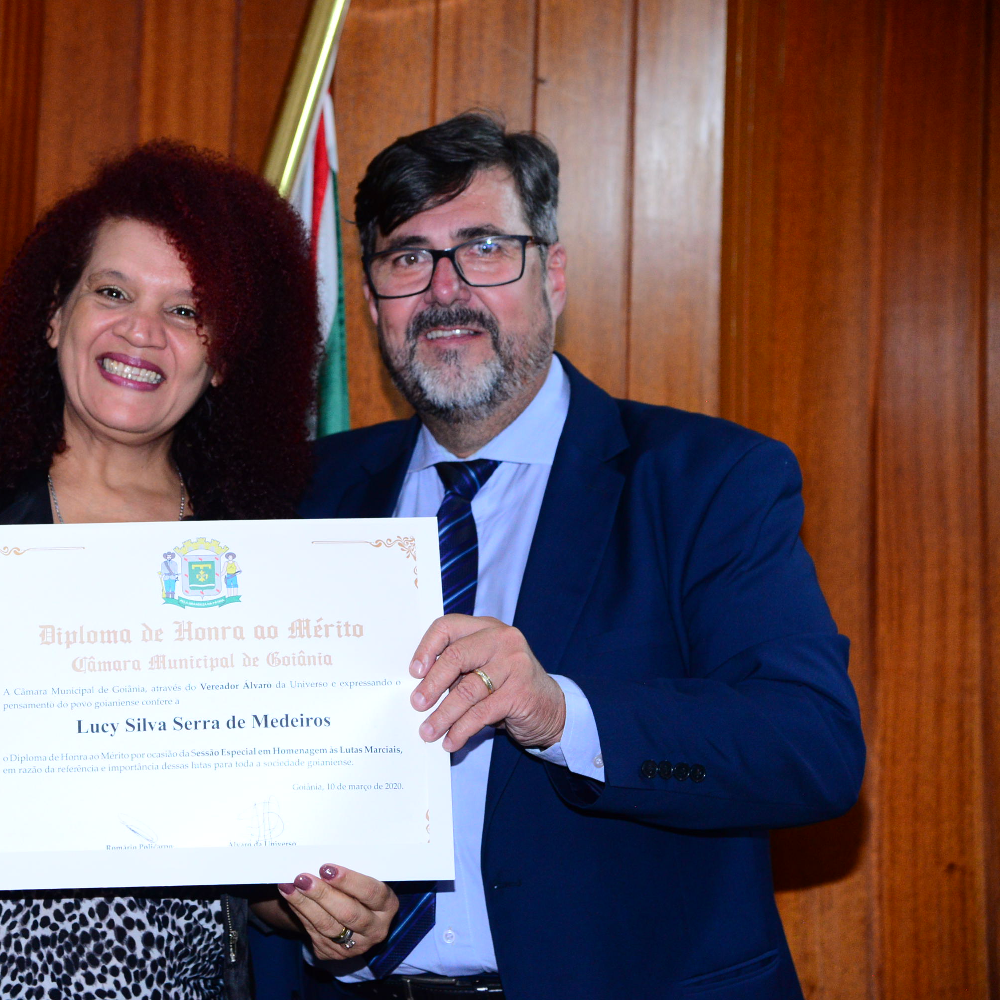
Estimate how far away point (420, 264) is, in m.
2.626
